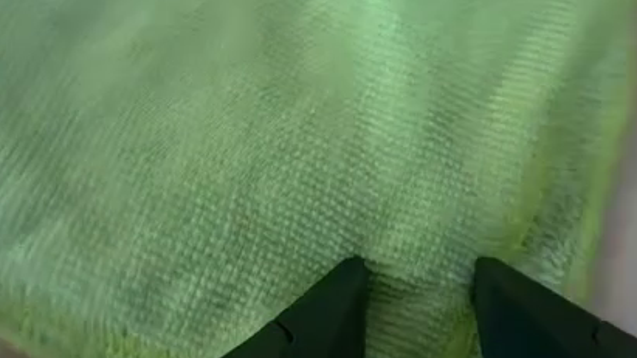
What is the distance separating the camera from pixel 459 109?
0.369 ft

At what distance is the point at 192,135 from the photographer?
11.6 centimetres

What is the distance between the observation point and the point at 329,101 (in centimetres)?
11.5

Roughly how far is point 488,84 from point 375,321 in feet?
0.197

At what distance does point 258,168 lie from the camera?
0.112 meters

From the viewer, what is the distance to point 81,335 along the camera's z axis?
0.106 meters

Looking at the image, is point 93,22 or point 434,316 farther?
point 93,22

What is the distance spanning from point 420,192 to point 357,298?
3.2cm

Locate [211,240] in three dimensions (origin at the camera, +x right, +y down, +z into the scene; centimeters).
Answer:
(-2.2, 1.3, 10.9)

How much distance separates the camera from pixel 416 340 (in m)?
0.101

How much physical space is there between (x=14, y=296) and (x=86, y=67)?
0.051 m

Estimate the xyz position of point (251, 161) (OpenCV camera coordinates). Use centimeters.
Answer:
(-1.4, -0.4, 11.3)

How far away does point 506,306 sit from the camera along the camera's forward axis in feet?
0.269

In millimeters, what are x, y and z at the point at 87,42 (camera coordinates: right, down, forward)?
(-52, -31, 123)

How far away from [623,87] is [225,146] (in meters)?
0.099

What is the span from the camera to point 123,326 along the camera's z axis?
106mm

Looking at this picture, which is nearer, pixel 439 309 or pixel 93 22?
pixel 439 309

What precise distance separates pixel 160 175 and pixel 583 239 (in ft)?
0.314

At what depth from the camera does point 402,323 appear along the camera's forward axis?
102 millimetres

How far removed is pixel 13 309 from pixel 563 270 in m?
0.115
